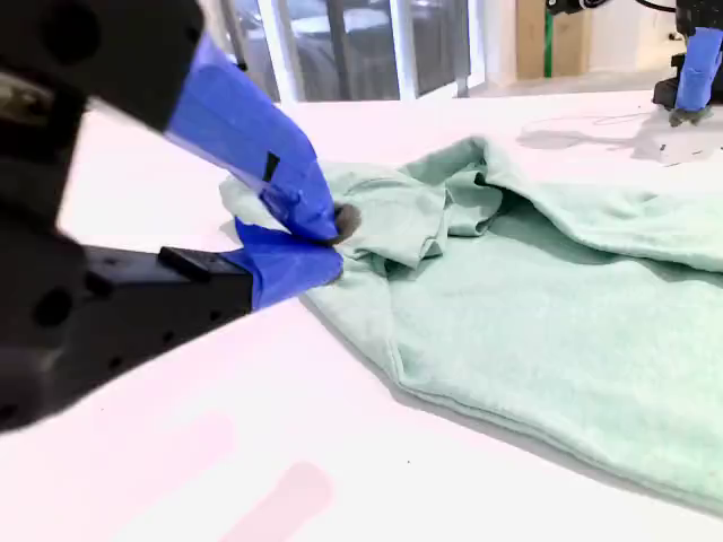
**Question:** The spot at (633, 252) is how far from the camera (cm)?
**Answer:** 25.1

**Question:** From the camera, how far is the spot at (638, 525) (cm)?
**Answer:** 12.8

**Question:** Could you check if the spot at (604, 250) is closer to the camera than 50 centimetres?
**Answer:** yes

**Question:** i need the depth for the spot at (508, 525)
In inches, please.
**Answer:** 5.1

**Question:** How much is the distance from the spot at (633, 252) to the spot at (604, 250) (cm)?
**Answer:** 1.3

